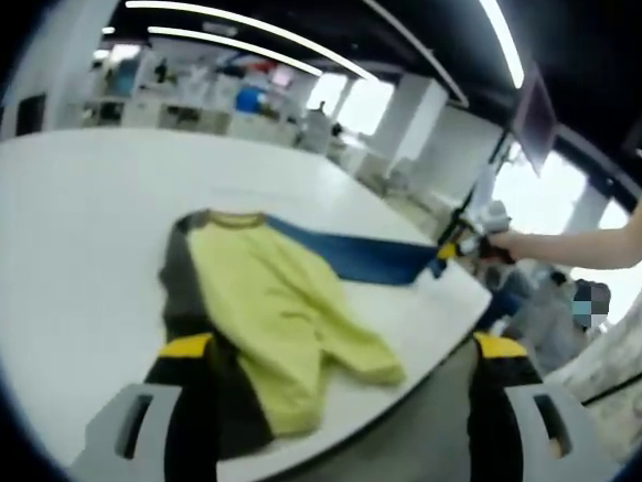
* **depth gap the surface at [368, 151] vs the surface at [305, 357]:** 3244 mm
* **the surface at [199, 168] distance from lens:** 614 mm
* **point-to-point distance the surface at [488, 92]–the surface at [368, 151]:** 2486 mm
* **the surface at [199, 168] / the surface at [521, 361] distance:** 762 mm
